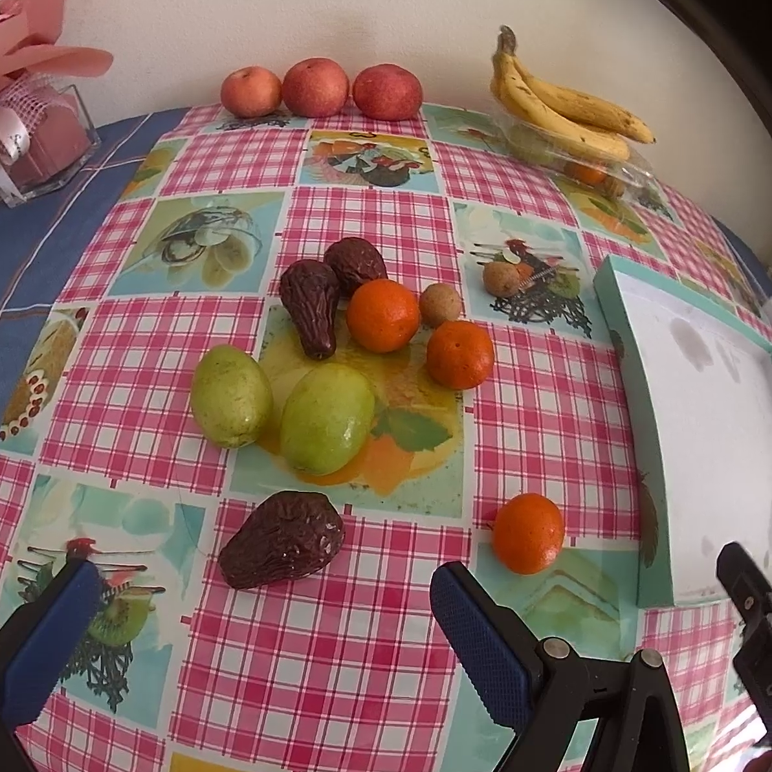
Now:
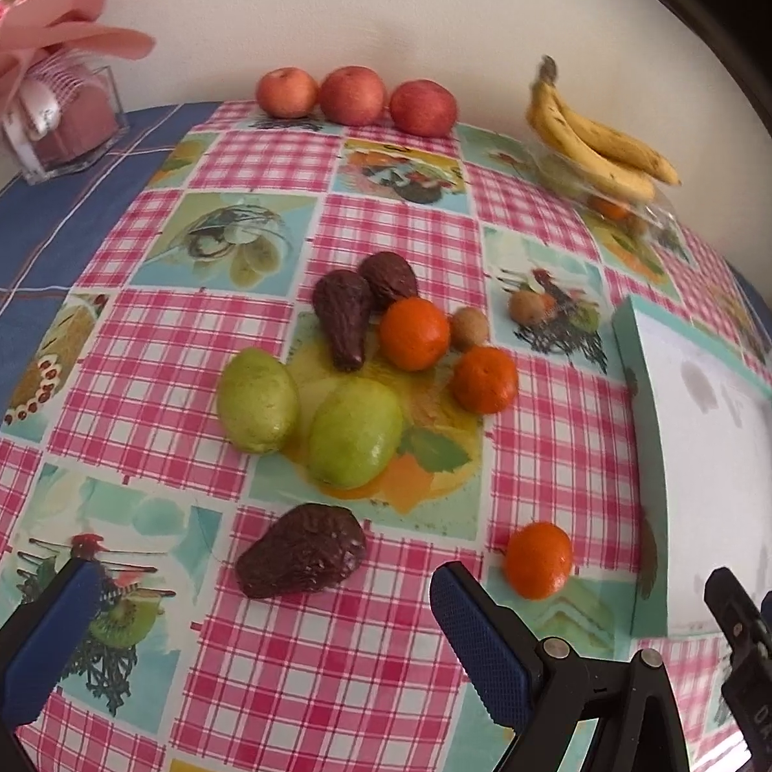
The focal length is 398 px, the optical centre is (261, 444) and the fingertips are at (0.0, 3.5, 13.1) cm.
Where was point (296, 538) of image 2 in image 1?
[271, 526]
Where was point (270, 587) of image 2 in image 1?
[252, 576]
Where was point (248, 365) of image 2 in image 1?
[217, 362]
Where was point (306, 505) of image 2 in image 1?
[281, 493]
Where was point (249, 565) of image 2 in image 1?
[231, 556]
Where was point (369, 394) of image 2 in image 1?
[334, 379]
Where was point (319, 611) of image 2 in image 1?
[305, 598]
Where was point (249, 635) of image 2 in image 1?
[237, 625]
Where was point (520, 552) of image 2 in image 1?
[508, 526]
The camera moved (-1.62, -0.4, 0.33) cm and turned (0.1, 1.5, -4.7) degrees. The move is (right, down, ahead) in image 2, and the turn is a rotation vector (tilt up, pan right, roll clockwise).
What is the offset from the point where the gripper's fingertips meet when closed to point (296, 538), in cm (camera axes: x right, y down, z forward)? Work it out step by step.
Same point in image 1: (271, 526)
Lens distortion: small
Corrected for the turn = (271, 526) rotated by (-0.1, -1.5, 4.7) degrees = (254, 527)
Parallax in x = 254 - 296 = -42 px
Pixels from centre = 254 - 261 = -7 px
Depth = (focal length * move right - pixels from centre * move ahead) / parallax = (398 * (-1.62) - (-7) * 0.33) / (-42) = (-644.76 - (-2.31)) / (-42) = -642.45 / (-42) = 15.3 cm
Right of the camera = (x - centre x) * depth / focal length = (296 - 261) * 15.3 / 398 = 1.3 cm
Down from the camera = (y - centre y) * depth / focal length = (538 - 444) * 15.3 / 398 = 3.6 cm
From the fingertips = (right, down, depth) - fingertips = (1.3, 3.6, 15.3) - (0.0, 3.5, 13.1) = (1.3, 0.1, 2.2) cm
Between the fingers? no
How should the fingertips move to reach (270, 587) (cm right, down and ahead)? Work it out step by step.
Same point in image 1: (252, 576)
Lens distortion: small
Corrected for the turn = (252, 576) rotated by (-0.1, -1.5, 4.7) degrees = (231, 575)
Parallax in x = 231 - 270 = -39 px
Pixels from centre = 231 - 261 = -30 px
Depth = (focal length * move right - pixels from centre * move ahead) / parallax = (398 * (-1.62) - (-30) * 0.33) / (-39) = (-644.76 - (-9.9)) / (-39) = -634.86 / (-39) = 16.3 cm
Right of the camera ~ 0.4 cm
Down from the camera ~ 6.1 cm
From the fingertips = (right, down, depth) - fingertips = (0.4, 6.1, 16.3) - (0.0, 3.5, 13.1) = (0.4, 2.6, 3.2) cm
Between the fingers? no
